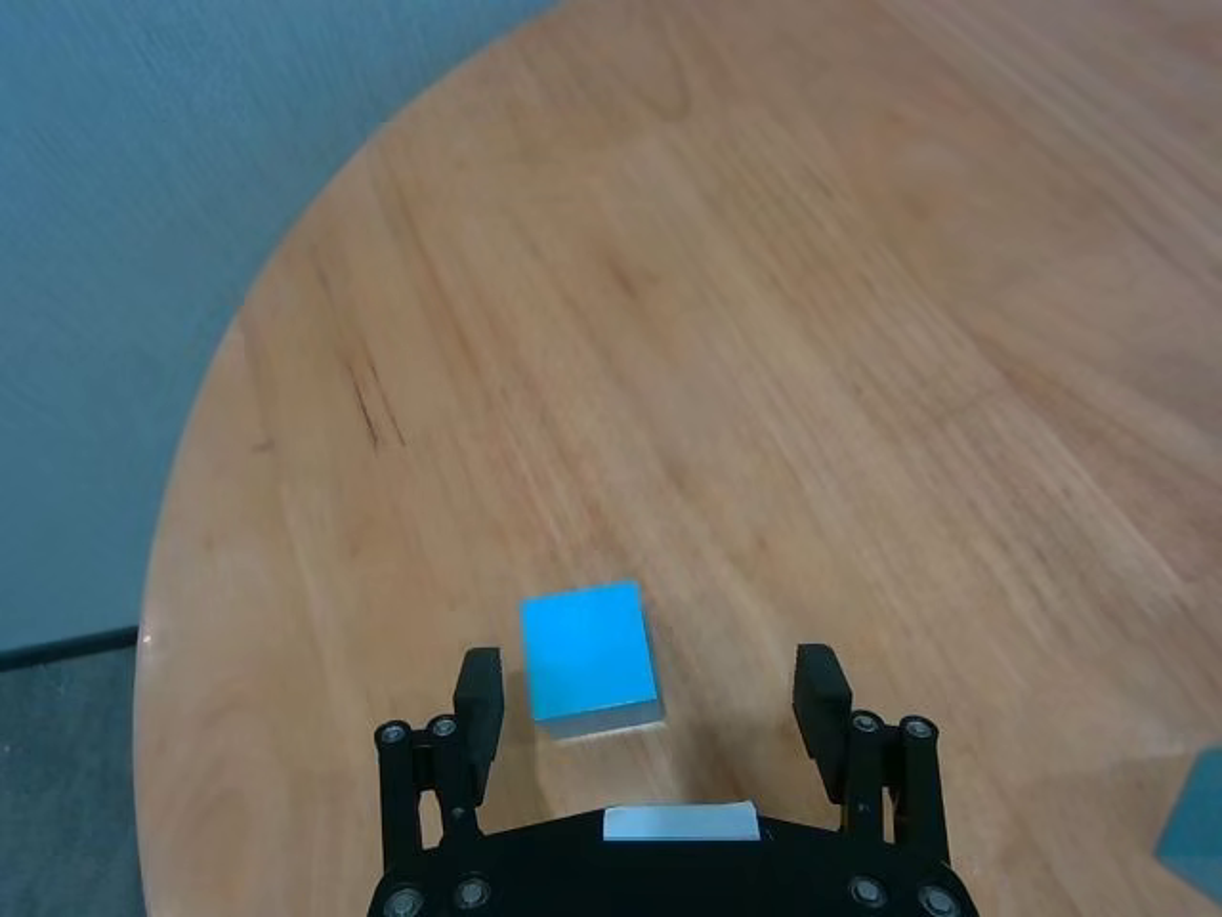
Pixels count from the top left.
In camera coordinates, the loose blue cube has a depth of 18.1 cm.
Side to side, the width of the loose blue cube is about 3.1 cm.
